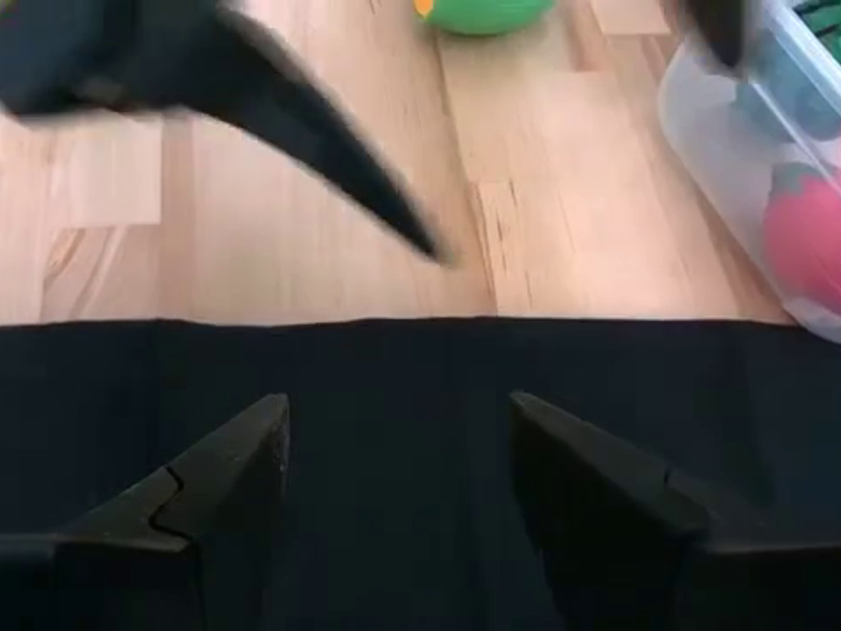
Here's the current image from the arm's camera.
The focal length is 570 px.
Q1. Rotating the image by a full turn, which half holds the red fruit at (833,263), right or left?
[A] left
[B] right
A1. [B] right

Q2. From the viewpoint of someone looking back toward the camera, is the red fruit at (833,263) on their right or left?
[A] right
[B] left
A2. [B] left

